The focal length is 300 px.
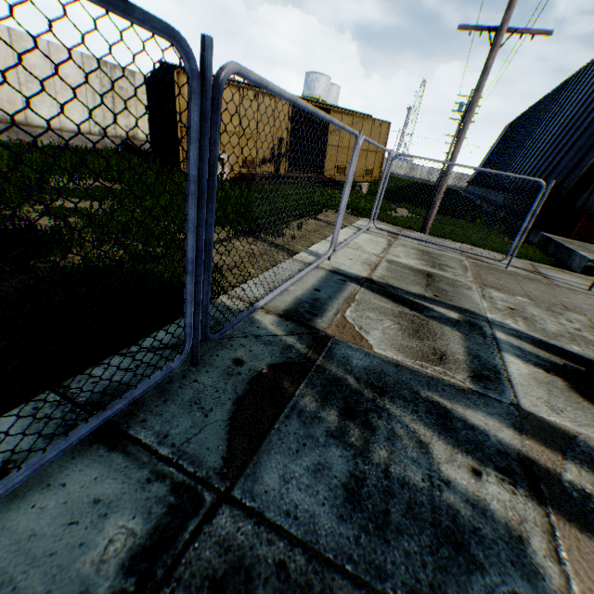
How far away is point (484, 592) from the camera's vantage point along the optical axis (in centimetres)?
149

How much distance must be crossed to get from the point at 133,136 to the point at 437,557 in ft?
62.0

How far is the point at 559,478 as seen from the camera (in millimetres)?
2189

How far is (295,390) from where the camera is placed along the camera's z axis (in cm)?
250

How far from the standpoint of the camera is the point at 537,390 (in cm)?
314

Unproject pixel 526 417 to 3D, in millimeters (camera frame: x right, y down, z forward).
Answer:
(2110, 1104, 2729)

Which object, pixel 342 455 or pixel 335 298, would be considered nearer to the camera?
pixel 342 455

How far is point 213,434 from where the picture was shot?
6.53 ft

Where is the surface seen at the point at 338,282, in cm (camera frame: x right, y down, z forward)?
(67, -23, 481)

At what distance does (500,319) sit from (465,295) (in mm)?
812

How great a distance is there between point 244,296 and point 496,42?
33.6ft

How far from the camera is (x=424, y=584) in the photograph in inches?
58.1

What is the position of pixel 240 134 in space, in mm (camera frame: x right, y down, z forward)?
(-2322, -6735, 12281)

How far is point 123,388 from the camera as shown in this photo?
2193 mm

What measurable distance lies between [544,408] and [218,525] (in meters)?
3.12

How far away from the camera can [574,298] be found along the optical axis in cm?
651

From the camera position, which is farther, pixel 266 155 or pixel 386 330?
pixel 266 155

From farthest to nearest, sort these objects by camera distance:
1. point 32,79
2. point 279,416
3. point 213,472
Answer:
point 32,79 → point 279,416 → point 213,472

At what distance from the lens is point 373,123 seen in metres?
16.9

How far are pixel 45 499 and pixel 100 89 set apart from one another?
17087mm

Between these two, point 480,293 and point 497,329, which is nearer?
point 497,329

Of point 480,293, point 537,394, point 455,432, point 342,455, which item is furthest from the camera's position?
point 480,293

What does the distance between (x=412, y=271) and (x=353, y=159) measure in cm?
258
